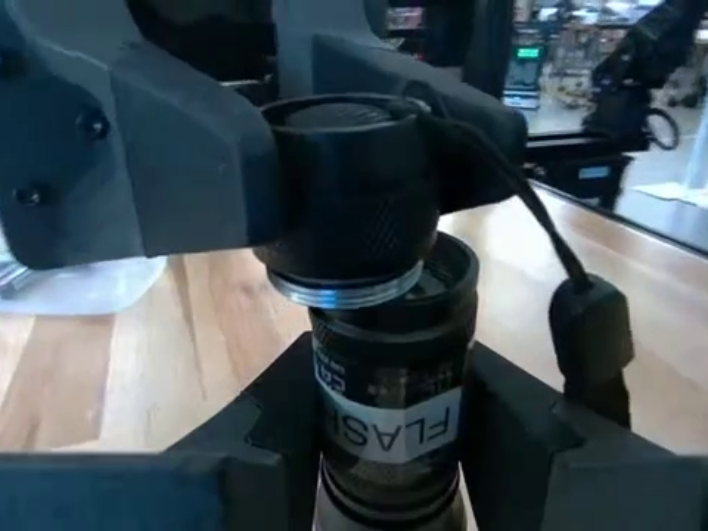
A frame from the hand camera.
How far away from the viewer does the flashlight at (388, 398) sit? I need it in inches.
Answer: 2.9 in
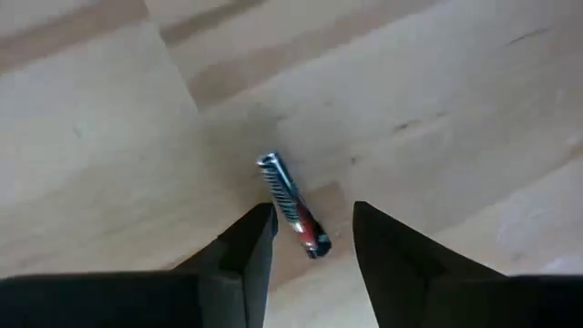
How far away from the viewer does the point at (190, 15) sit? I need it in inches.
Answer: 3.7 in
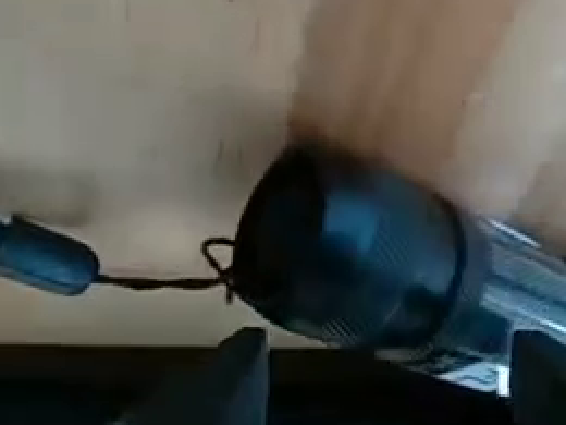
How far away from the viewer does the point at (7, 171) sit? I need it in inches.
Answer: 4.3 in
